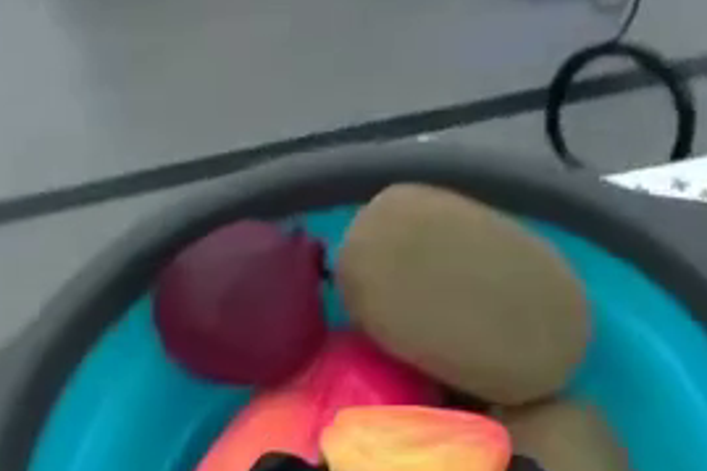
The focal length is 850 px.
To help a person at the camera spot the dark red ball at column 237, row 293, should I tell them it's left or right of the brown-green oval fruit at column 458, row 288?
Left.
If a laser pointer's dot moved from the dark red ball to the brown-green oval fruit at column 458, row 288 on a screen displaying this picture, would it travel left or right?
Right.
